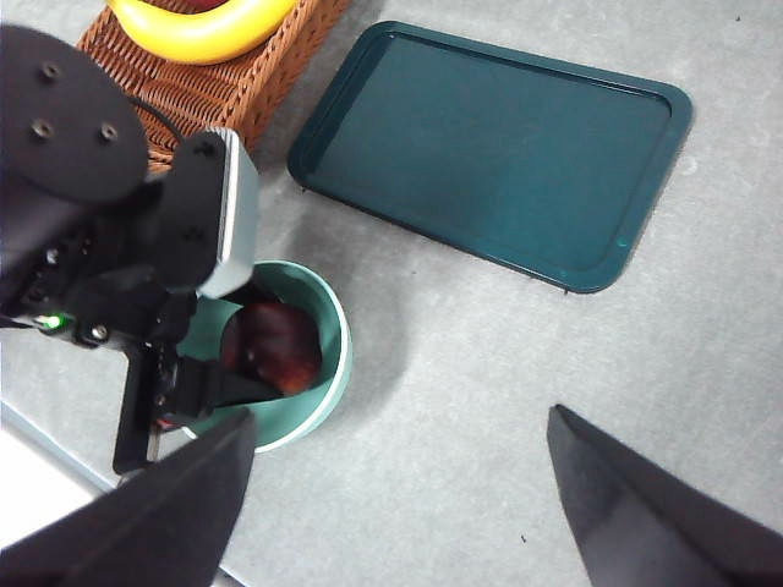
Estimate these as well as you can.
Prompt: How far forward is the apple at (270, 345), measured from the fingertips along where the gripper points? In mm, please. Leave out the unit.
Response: 186

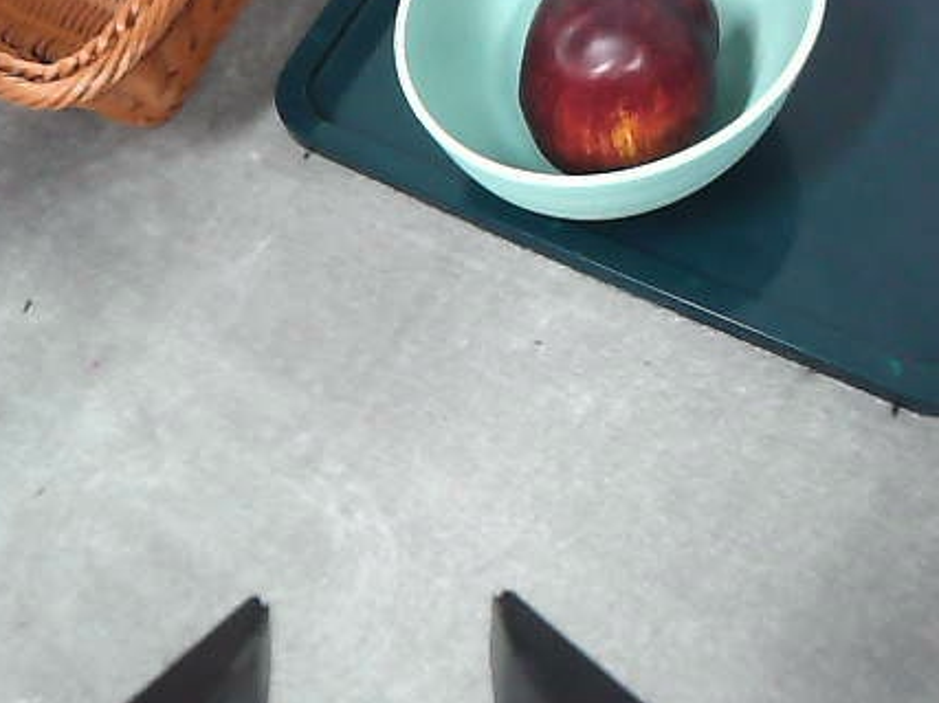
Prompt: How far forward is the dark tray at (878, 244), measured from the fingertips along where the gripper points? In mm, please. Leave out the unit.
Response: 185

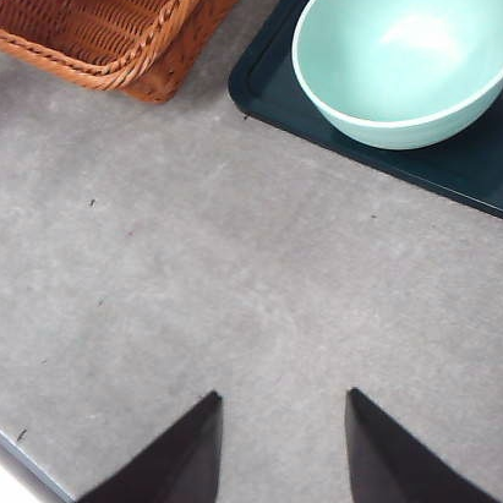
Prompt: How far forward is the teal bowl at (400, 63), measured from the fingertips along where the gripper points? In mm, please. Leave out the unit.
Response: 263

